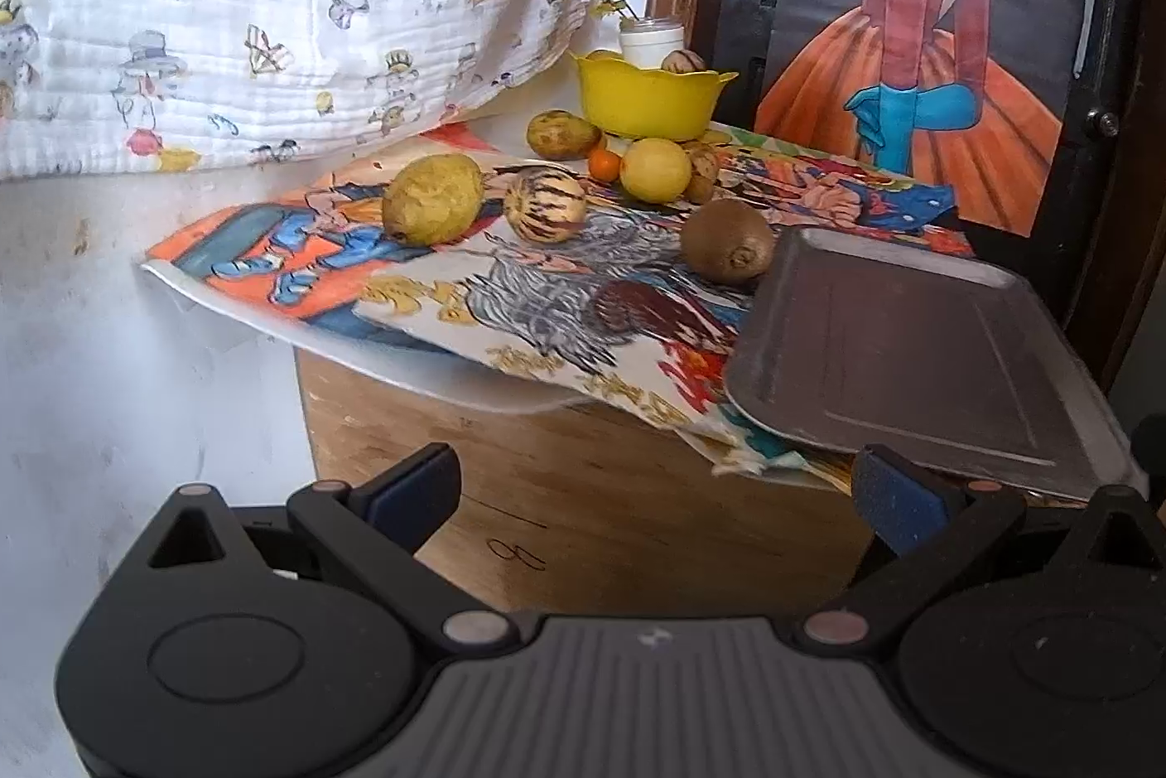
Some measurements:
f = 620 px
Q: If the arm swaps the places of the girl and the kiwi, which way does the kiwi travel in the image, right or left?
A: right
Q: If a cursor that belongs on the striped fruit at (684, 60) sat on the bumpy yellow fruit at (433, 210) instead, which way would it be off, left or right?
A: left
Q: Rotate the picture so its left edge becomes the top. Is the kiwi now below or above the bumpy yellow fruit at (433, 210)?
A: below
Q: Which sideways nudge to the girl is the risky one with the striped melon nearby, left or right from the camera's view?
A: left
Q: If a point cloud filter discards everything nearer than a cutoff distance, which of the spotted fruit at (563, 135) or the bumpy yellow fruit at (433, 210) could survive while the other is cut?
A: the spotted fruit
